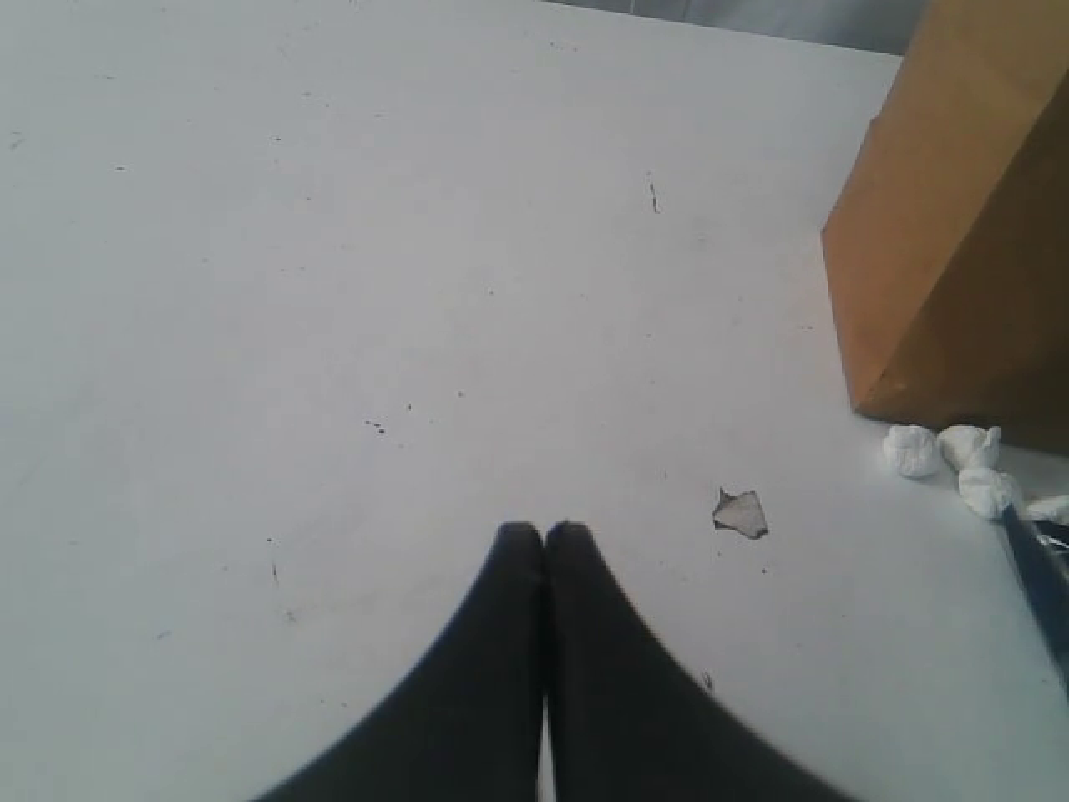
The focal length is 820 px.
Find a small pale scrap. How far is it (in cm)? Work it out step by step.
Location: (740, 513)
Opposite edges: (717, 504), (763, 518)
Apparent span = √((763 − 717)² + (518 − 504)²) = 48 px
True span ≈ 1.8 cm
Distance from the camera = focal length × true span ÷ apparent span = 820 × 1.8 ÷ 48 = 30.8 cm
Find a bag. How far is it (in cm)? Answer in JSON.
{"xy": [947, 224], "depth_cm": 30.4}
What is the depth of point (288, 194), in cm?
41.7
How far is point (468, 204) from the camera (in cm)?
43.4
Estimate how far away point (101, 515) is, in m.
0.274
